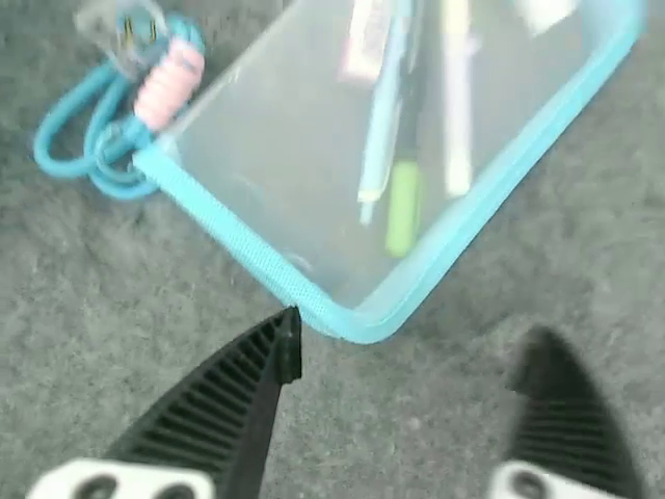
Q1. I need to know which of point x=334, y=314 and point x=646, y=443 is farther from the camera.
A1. Point x=646, y=443

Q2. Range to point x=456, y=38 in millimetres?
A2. Around 228 millimetres

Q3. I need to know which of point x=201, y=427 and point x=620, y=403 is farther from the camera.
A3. Point x=620, y=403

